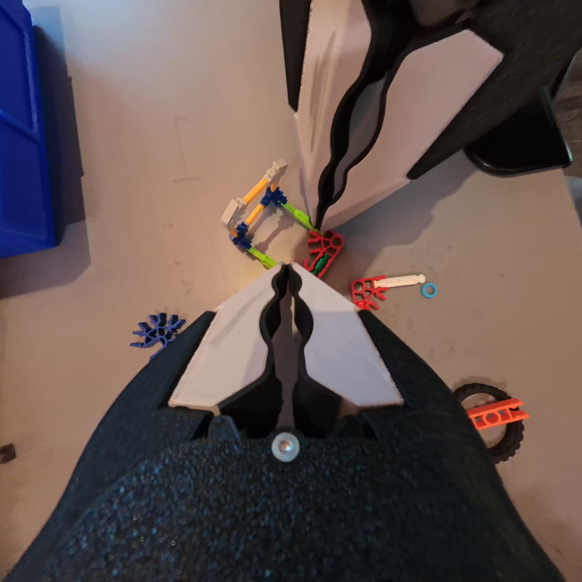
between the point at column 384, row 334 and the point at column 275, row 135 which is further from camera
The point at column 275, row 135
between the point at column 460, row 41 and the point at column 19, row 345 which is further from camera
The point at column 19, row 345
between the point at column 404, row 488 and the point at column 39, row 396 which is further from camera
The point at column 39, row 396
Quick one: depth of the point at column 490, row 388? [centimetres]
14.8 centimetres
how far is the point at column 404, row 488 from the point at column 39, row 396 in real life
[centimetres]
21.3 centimetres
